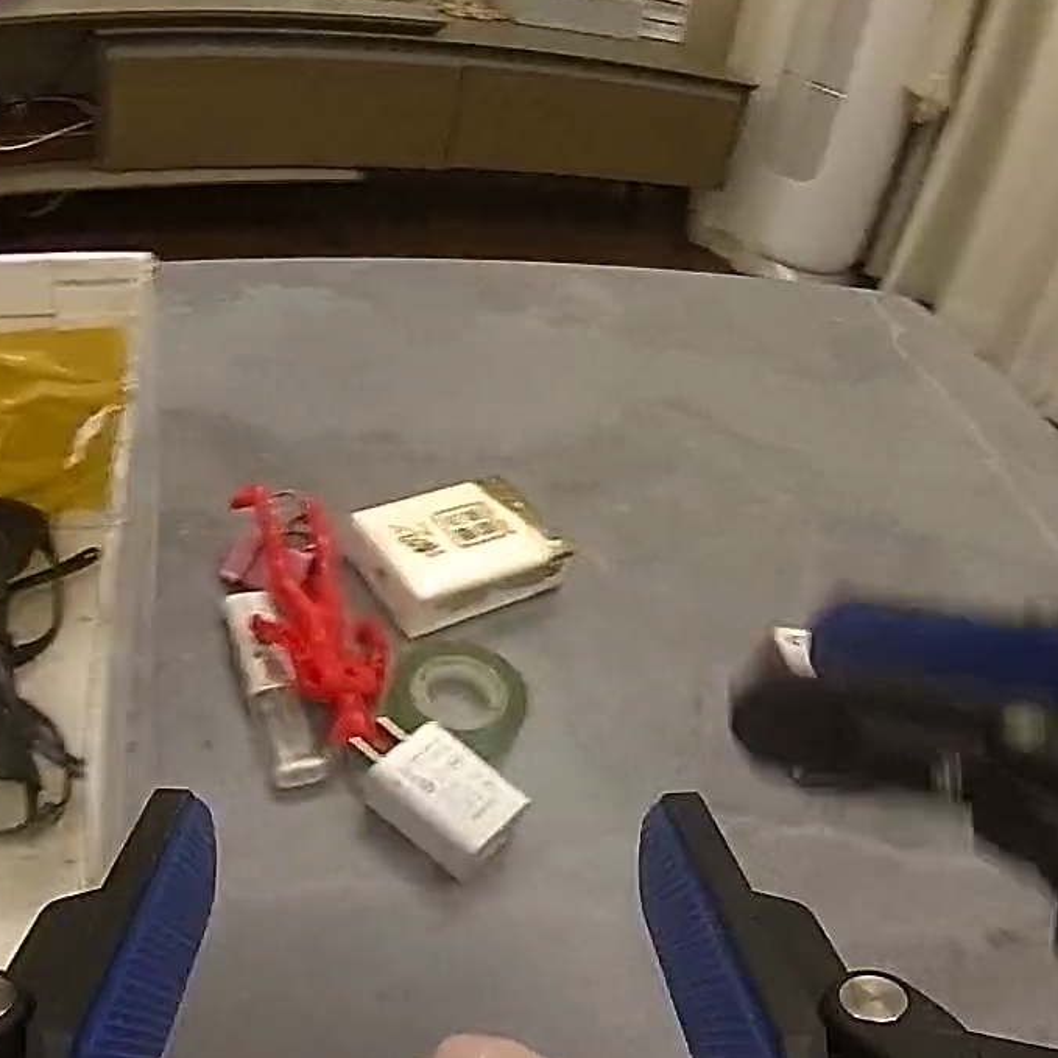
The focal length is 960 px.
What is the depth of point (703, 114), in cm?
160.3
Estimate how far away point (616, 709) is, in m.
0.351
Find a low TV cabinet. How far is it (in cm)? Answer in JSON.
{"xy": [112, 98], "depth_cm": 128.3}
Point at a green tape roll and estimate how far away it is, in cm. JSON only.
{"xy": [463, 689], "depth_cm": 33.8}
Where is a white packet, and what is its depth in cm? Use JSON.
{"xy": [458, 558], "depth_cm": 35.9}
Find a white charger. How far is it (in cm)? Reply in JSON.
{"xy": [446, 800], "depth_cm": 28.4}
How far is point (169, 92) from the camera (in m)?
1.303
